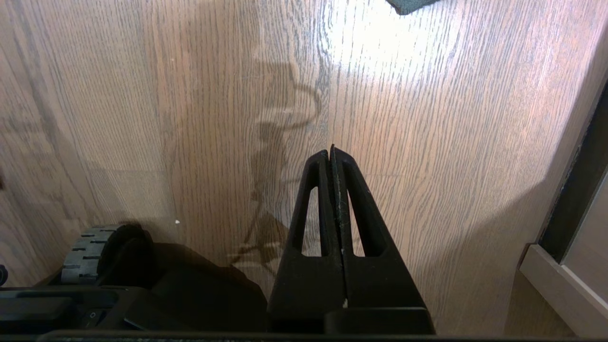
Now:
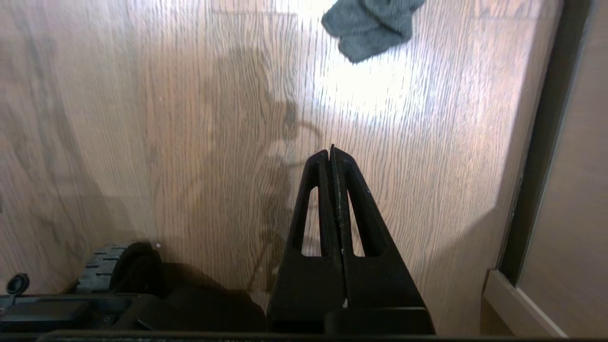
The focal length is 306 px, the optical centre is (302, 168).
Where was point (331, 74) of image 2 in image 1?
[373, 28]
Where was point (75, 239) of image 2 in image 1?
[88, 215]
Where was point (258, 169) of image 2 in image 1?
[285, 140]
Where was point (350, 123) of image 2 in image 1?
[392, 87]
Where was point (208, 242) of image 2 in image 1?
[231, 218]
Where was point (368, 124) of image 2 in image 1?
[413, 88]
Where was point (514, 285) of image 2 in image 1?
[558, 262]
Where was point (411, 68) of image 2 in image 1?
[469, 20]
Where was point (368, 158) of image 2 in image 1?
[409, 127]
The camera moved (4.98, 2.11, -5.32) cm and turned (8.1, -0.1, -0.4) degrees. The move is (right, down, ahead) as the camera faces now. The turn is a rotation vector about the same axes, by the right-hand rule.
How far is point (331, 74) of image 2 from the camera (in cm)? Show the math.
Same point in image 1: (373, 28)
Lens distortion: small
Without the rotation = (373, 28) rotated by (-8.1, 0.1, 0.4) degrees = (371, 78)
Parallax in x = 371 - 331 = 40 px
Pixels from centre = 371 - 302 = 69 px
Depth = (focal length * move right - pixels from centre * move ahead) / parallax = (306 * 4.98 - 69 * (-5.32)) / 40 = (1523.88 - (-367.08)) / 40 = 1890.96 / 40 = 47.3 cm
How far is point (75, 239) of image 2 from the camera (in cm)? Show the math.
Same point in image 1: (88, 215)
Lens distortion: small
Without the rotation = (88, 215) rotated by (-8.1, 0.1, 0.4) degrees = (81, 259)
Parallax in y = 259 - 239 = 20 px
Pixels from centre = 259 - 168 = 91 px
Depth = (focal length * move down - pixels from centre * move ahead) / parallax = (306 * 2.11 - 91 * (-5.32)) / 20 = (645.66 - (-484.12)) / 20 = 1129.78 / 20 = 56.5 cm
